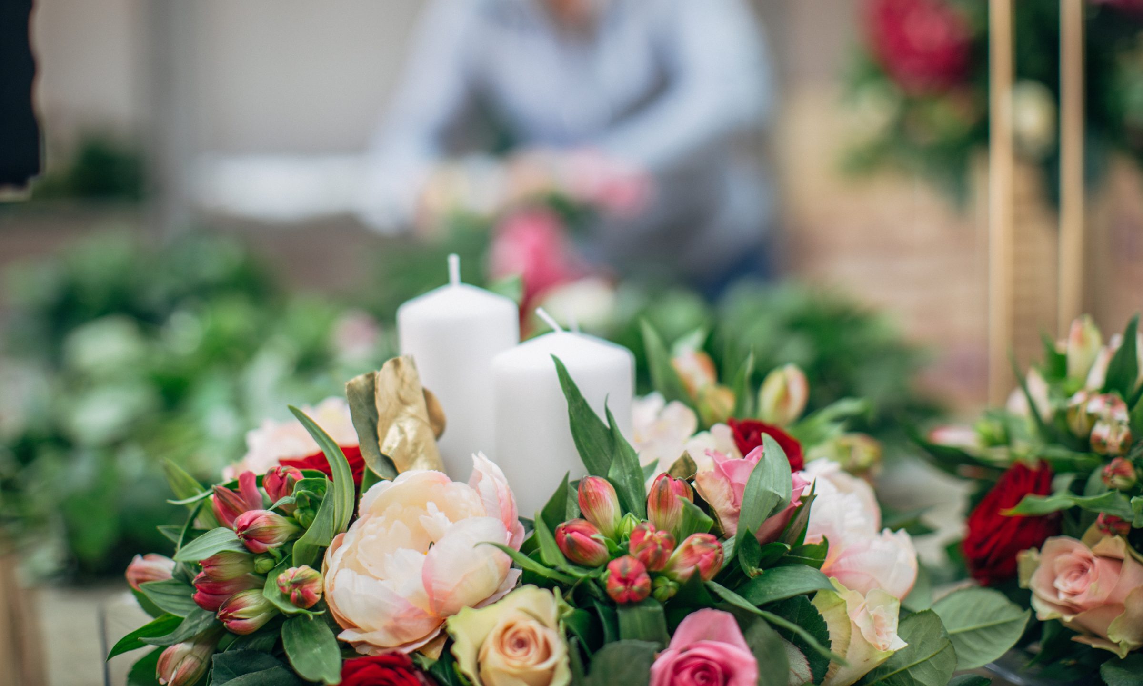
Is the breadth of the white pillar candle located at (458, 358) smaller than 100 mm?
yes
How wide must the gripper open to fit around the green leaf located at (981, 624) (millimeters)? Roughly is fine.
roughly 42 mm
If I'm looking through this camera, how far away is the white pillar candle located at (458, 358) (millimeters)? Roughly is fine.
roughly 688 mm
Does the pink rose located at (733, 489) measure wider than 80 mm across?
no
What distance is the red rose located at (1004, 529) from the camera at (millimeters)? Roughly is fine.
roughly 688 mm
